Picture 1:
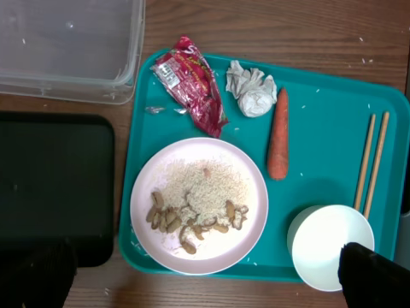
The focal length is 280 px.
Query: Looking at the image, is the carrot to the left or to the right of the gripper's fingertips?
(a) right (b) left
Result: a
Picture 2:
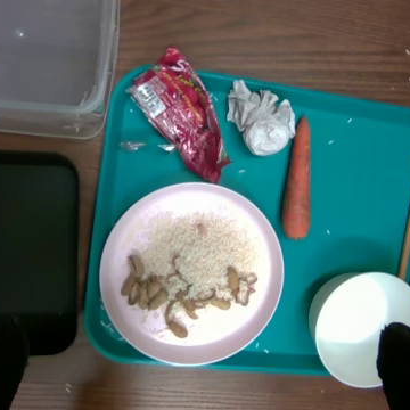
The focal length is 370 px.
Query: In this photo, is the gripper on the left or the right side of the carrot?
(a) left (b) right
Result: a
